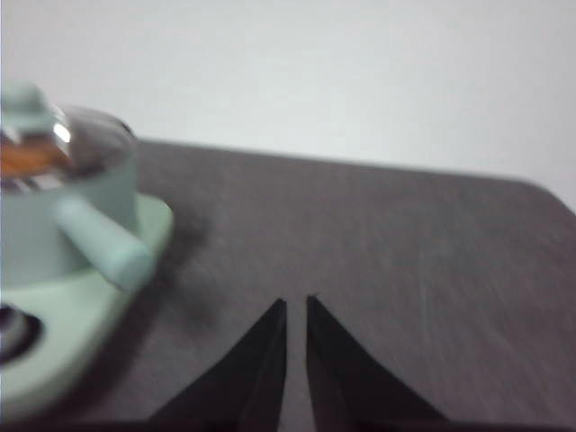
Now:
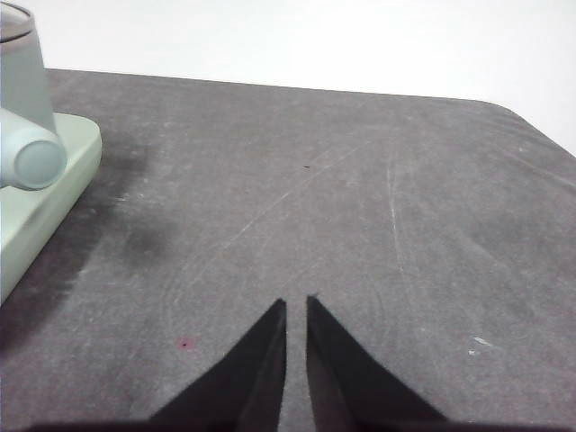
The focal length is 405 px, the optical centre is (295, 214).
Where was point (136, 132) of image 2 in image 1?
[197, 204]
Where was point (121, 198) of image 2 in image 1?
[182, 271]
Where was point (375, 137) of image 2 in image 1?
[411, 215]
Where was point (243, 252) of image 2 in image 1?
hidden
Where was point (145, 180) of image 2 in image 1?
[203, 253]
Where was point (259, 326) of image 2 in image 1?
on the gripper
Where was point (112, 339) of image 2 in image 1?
hidden
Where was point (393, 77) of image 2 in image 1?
[433, 154]
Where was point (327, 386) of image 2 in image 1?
on the gripper
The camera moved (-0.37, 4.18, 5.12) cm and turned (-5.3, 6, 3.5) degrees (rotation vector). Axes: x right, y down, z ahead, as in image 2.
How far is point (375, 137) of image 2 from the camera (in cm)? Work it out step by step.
Match in image 1: (411, 215)
Lens distortion: small
Without the rotation = (411, 215) rotated by (5.3, -6, -3.5) degrees = (365, 172)
Parallax in y = 172 - 137 = 35 px
Pixels from centre = 172 - 214 = -42 px
Depth = (focal length × move down - pixels from centre × move ahead) / parallax = (405 × 4.18 - (-42) × 5.12) / 35 = (1692.9 - (-215.04)) / 35 = 1907.94 / 35 = 54.5 cm
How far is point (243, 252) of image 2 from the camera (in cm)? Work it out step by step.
Match in image 1: hidden, so can't triangulate
Estimated depth ≈ 31.9 cm
